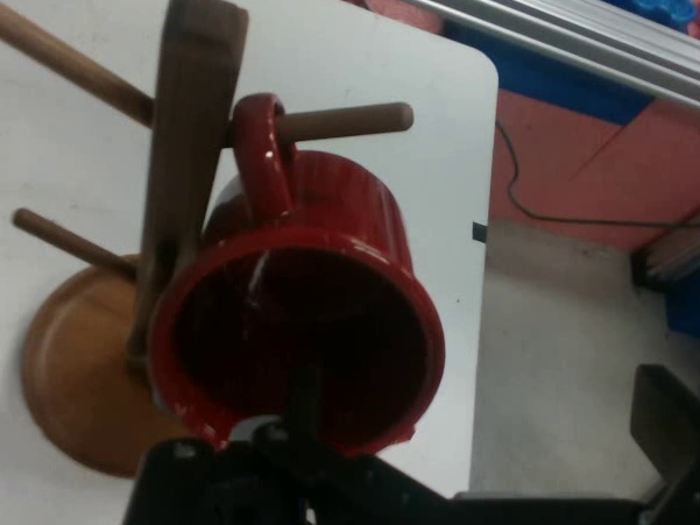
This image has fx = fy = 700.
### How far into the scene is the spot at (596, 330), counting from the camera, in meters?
1.336 m.

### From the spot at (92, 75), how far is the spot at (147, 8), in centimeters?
Straight line: 43.6 cm.

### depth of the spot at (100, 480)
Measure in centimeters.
Roughly 44.2 cm from the viewpoint.

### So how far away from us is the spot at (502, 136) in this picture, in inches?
About 46.0 in from the camera.

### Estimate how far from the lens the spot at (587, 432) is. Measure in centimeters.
The camera is 122.6 cm from the spot at (587, 432).

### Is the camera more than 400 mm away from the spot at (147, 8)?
yep

